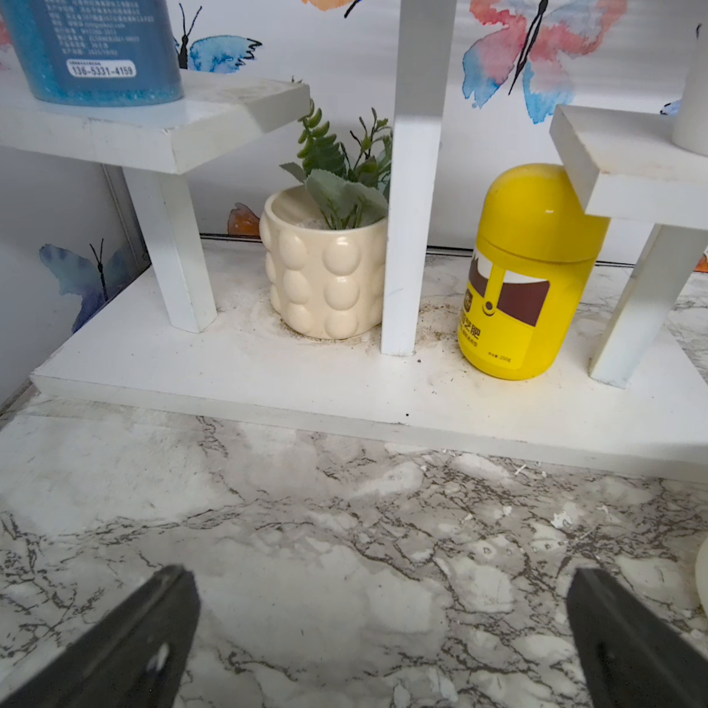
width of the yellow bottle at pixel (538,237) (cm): 6.7
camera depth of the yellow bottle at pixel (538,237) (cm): 21.5
